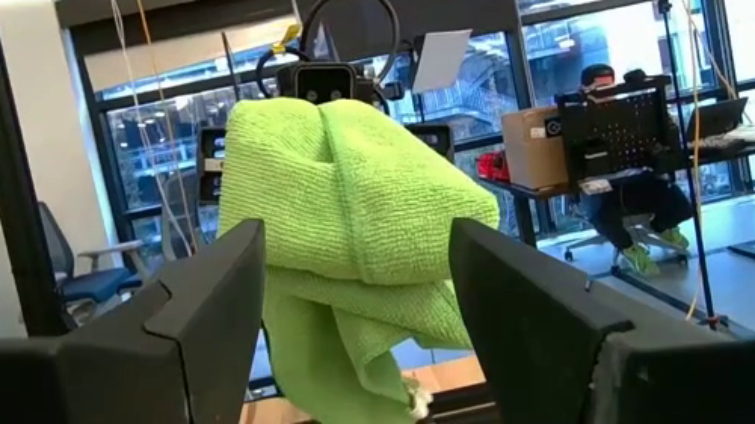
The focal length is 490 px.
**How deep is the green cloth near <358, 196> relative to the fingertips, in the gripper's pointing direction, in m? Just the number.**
0.062

